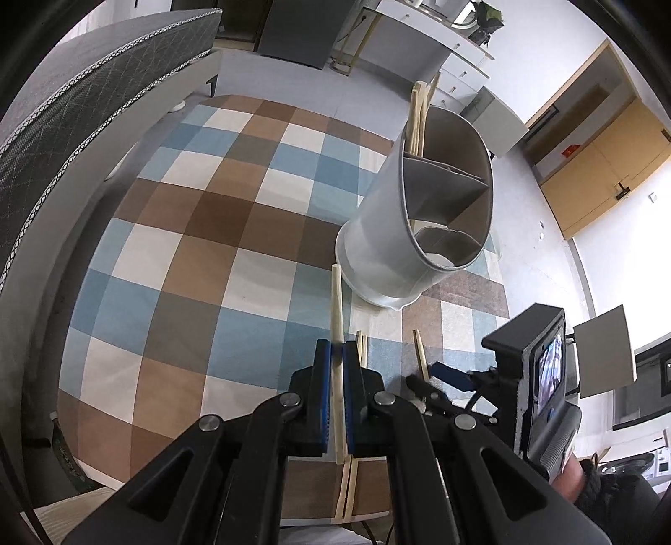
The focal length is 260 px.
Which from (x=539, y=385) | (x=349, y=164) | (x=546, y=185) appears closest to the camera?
(x=539, y=385)

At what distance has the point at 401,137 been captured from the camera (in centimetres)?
15.5

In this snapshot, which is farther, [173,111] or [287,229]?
[173,111]

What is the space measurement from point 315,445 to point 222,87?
4.674 ft

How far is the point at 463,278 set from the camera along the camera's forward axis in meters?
0.35

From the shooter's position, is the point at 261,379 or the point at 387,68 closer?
the point at 261,379

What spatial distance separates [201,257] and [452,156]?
0.26m

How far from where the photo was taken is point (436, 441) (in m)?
0.06

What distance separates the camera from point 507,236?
1.23m

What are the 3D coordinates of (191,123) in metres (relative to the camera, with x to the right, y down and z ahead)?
(-0.218, -0.249, 0.293)

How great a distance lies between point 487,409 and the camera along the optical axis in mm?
281

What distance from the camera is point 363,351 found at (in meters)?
0.25

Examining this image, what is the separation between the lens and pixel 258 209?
275mm

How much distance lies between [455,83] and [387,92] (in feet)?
1.68

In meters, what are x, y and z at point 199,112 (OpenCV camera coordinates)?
(-0.218, -0.281, 0.306)

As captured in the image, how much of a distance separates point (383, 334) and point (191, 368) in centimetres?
19.2

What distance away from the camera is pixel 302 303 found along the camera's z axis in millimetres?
251

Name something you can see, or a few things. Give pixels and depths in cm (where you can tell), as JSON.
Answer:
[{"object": "checked tablecloth", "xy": [201, 260], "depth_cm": 23.0}, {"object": "grey divided utensil holder", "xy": [390, 227], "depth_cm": 18.4}, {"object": "quilted grey mattress", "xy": [63, 125]}, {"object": "pale wooden chopstick", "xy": [336, 301]}]
